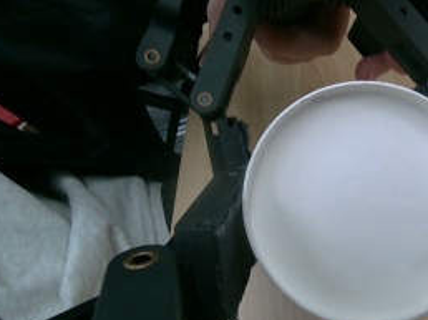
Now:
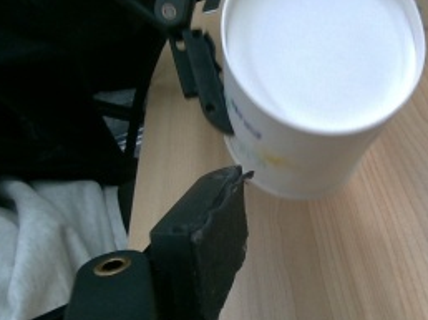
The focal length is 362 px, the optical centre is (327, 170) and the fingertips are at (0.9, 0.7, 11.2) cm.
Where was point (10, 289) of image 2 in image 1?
[62, 285]
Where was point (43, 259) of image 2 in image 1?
[92, 258]
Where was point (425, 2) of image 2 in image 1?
out of view
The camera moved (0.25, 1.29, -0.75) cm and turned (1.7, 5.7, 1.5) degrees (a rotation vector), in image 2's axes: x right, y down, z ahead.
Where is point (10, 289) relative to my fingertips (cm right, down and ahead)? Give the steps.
In image 1: (62, 285)
Lens distortion: small
With the camera's turn undone = (62, 285) rotated by (-1.7, -5.7, -1.5) degrees = (2, 315)
Shift in y = 315 - 289 = 26 px
Pixels from centre = 315 - 170 = 145 px
Depth = (focal length · move down - pixels from centre · move ahead) / shift = (362 · 1.29 - 145 · (-0.75)) / 26 = (466.98 - (-108.75)) / 26 = 575.73 / 26 = 22.1 cm
Right of the camera ≈ -19.5 cm
Down from the camera ≈ 7.4 cm
From the fingertips = (right, down, depth) - fingertips = (-19.5, 7.4, 22.1) - (0.9, 0.7, 11.2) = (-20.4, 6.7, 10.9) cm
If I closed now, would that point be between the fingertips? no
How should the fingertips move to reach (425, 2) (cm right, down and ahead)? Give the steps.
In image 1: out of view, so can't triangulate
Depth ≈ 30.2 cm
Right of the camera = (x - centre x) · depth / focal length = (425 - 327) · 30.2 / 362 = 8.2 cm
Down from the camera = (y - centre y) · depth / focal length = (2 - 170) · 30.2 / 362 = -14.0 cm
From the fingertips = (right, down, depth) - fingertips = (8.2, -14.0, 30.2) - (0.9, 0.7, 11.2) = (7.3, -14.7, 19.0) cm
If I closed now, would that point be between the fingertips? no
